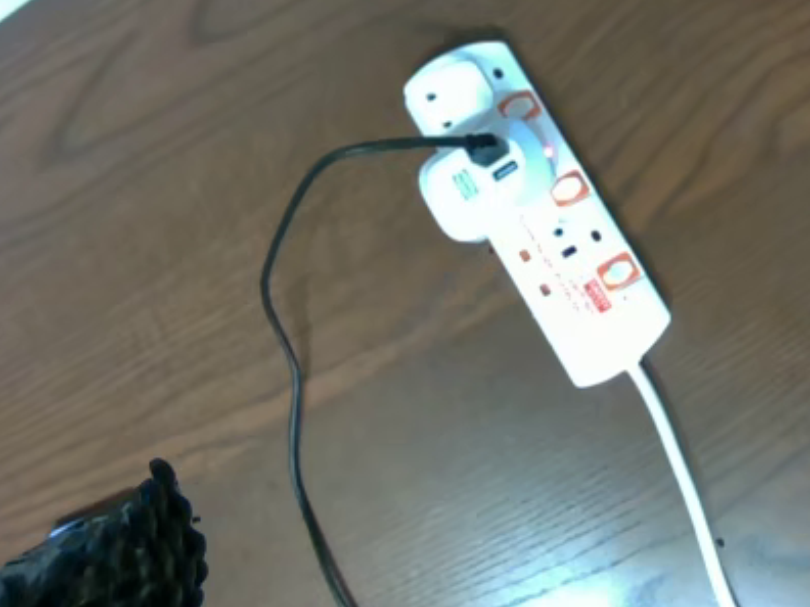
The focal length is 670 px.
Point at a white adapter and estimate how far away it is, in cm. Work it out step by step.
Position in the image: (520, 201)
Opposite edges: (430, 64), (619, 372)
Size in pixels = √((619 − 430)² + (372 − 64)²) = 361 px
Actual size ≈ 20.5 cm
Depth = focal length × actual size / size in pixels = 670 × 20.5 / 361 = 38.0 cm
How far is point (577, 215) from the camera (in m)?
0.369
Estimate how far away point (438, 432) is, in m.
0.407
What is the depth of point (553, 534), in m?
0.394
